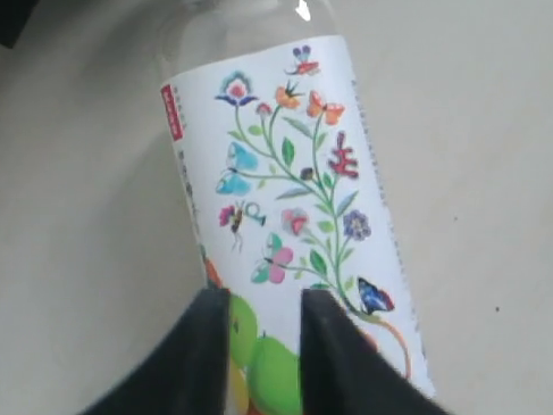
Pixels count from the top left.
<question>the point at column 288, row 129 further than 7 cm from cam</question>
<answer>yes</answer>
